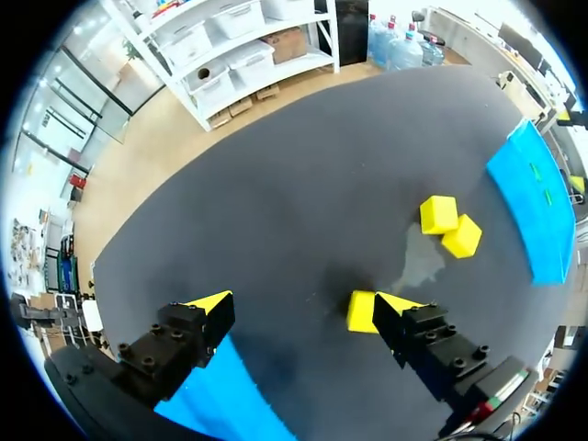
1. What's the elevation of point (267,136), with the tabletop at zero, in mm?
0 mm.
